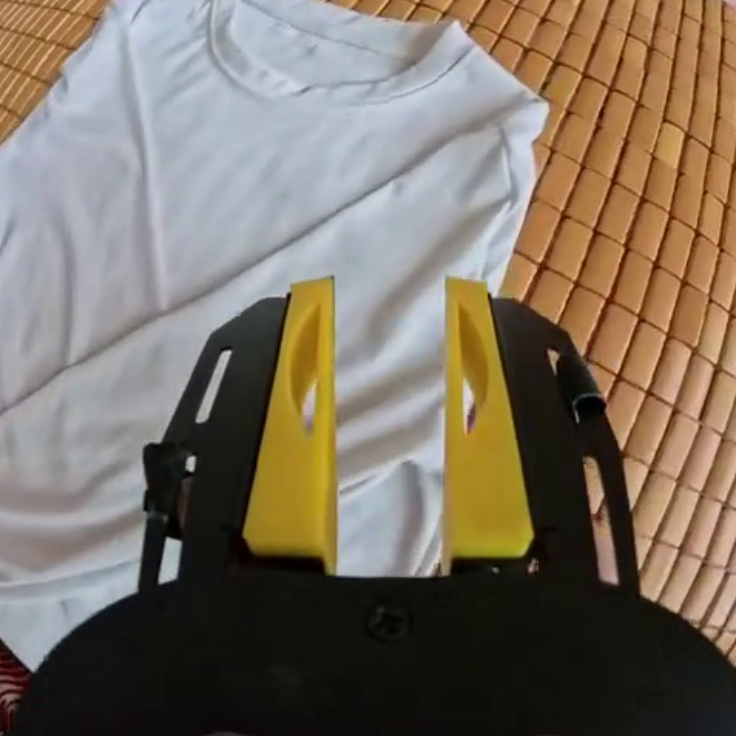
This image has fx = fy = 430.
Input: what is distance between the point at (199, 317) and the point at (553, 306)
Measure in inches. Tell me briefly.
Output: I'd say 8.6 inches.
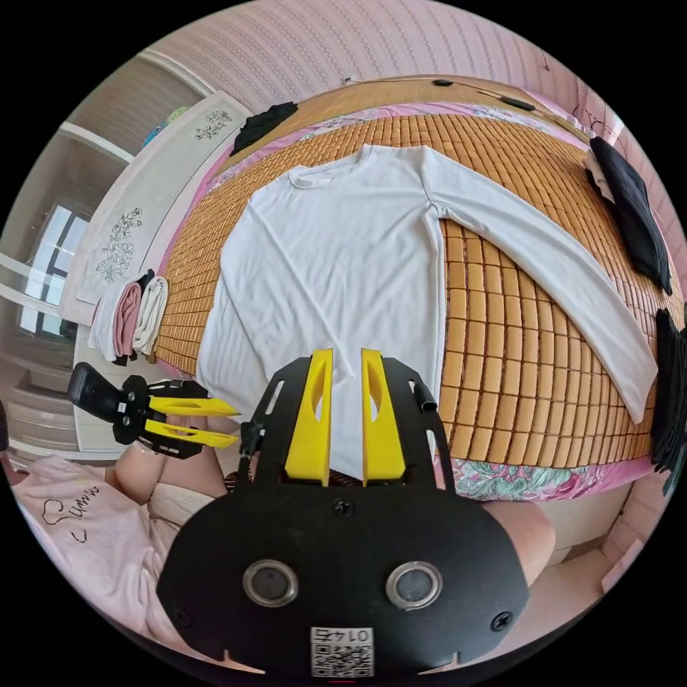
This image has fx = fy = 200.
Input: what is distance between the point at (298, 408) and the point at (295, 319)
Measure in inches. Tell me briefly.
Output: I'd say 9.8 inches.
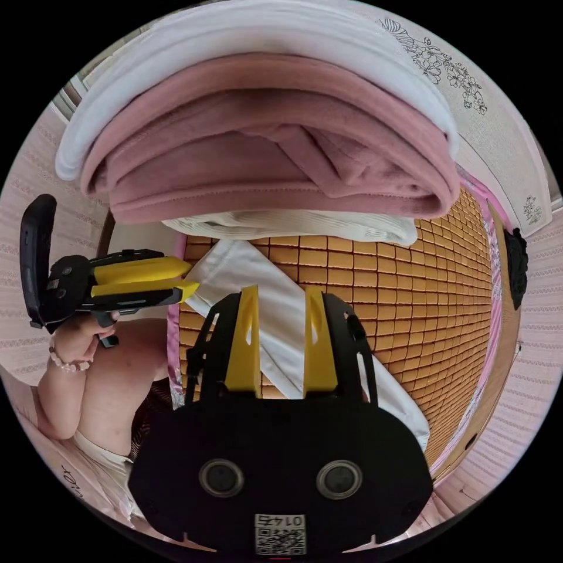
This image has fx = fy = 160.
Input: what is distance between the point at (361, 270) and the point at (336, 257)
Measure in inches. Tell me briefly.
Output: I'd say 1.9 inches.
